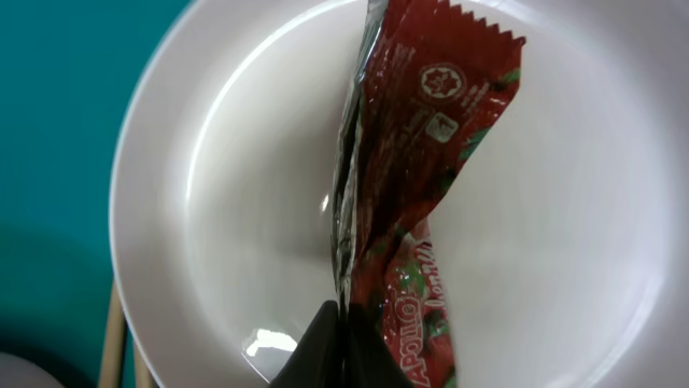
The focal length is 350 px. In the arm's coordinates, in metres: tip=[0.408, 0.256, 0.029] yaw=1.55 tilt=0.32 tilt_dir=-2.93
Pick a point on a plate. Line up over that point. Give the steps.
Plate: pixel (558, 220)
Spot straight below the gripper: (346, 287)
Offset right in the image: about 0.067 m
Offset up in the image: about 0.024 m
Image right, in the arm's axes = (cos(yaw), sin(yaw)) = (cos(1.55), sin(1.55)) = (0.021, 1.000)
Image up, in the arm's axes = (-sin(yaw), cos(yaw)) = (-1.000, 0.021)
Move = offset right * image right + offset up * image up = 0.067 * (0.021, 1.000) + 0.024 * (-1.000, 0.021) = (-0.023, 0.068) m
Target = tip + move = (0.408, 0.256) + (-0.023, 0.068) = (0.385, 0.324) m
Length of the move = sqrt((-0.023)^2 + 0.068^2) = 0.072 m
Lined up before the move (within 0.02 m)? 0.072 >= 0.02, so no
